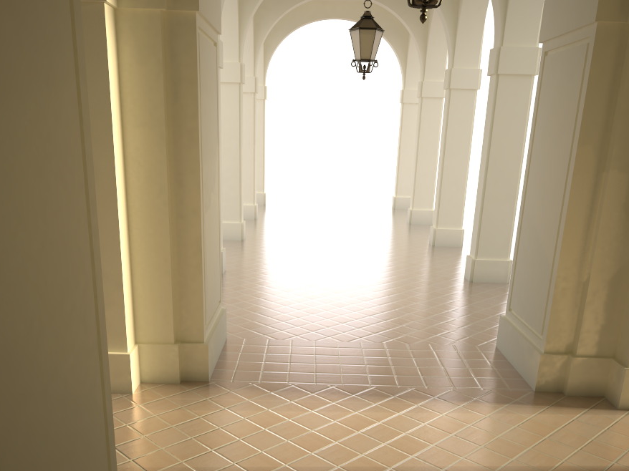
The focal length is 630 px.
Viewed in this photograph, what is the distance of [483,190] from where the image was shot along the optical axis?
38.0 feet

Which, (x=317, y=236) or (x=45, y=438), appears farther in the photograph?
(x=317, y=236)

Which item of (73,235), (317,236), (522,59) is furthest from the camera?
(317,236)

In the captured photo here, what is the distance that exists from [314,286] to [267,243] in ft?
14.7

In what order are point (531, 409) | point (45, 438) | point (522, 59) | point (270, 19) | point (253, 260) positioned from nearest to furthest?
point (45, 438) < point (531, 409) < point (522, 59) < point (253, 260) < point (270, 19)

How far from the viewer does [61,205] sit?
9.04 ft

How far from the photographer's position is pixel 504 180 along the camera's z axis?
1151 centimetres

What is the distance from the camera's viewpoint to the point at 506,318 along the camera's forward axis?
310 inches

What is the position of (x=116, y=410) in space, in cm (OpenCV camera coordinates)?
(-189, 165, 577)

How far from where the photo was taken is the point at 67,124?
285cm

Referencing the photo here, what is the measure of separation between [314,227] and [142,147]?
12.0m

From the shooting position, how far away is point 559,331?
6545 millimetres

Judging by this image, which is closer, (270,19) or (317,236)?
(317,236)

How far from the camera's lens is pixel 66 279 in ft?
9.12

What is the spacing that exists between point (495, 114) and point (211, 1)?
6168 mm

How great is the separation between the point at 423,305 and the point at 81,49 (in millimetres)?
7740

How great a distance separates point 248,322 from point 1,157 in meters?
6.70

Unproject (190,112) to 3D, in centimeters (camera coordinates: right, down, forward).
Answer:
(-118, -114, 619)

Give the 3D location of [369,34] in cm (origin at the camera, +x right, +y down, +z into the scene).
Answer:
(75, -272, 931)

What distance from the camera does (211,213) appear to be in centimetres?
703

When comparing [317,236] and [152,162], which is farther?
[317,236]

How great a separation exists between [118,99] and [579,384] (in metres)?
5.39

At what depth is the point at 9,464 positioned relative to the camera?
2164mm
